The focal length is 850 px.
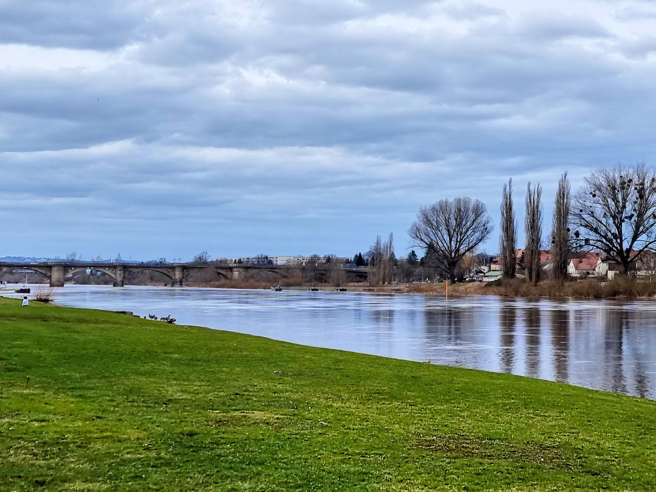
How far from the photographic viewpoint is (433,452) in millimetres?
9856

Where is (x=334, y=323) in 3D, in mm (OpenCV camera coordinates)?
(350, 4238, 46795)

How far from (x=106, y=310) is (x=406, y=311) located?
21117 mm

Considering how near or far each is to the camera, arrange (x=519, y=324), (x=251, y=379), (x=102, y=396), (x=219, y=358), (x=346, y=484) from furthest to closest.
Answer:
(x=519, y=324) → (x=219, y=358) → (x=251, y=379) → (x=102, y=396) → (x=346, y=484)

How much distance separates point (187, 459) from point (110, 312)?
3318 cm

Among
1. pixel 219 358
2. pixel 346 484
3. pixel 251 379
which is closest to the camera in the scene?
pixel 346 484

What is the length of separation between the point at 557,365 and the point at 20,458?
18.1 m

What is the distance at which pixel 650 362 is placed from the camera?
24.9m

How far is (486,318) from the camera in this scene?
166 ft

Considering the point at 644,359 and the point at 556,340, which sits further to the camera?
the point at 556,340

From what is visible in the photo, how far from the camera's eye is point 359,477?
8581mm

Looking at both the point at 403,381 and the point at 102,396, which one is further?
the point at 403,381

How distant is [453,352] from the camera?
92.6 feet

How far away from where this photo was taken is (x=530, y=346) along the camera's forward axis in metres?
30.2

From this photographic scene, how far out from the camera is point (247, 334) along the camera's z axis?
105 feet

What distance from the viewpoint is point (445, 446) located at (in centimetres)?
1026

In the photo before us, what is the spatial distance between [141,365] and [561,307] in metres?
53.9

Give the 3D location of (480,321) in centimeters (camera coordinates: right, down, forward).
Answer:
(847, 421, 4687)

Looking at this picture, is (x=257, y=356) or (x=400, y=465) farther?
(x=257, y=356)

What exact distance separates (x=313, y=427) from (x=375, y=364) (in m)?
9.35

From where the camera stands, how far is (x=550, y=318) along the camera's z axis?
161ft

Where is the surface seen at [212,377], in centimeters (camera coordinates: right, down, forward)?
(-206, 236, 1542)

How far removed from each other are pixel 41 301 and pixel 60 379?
4221 centimetres
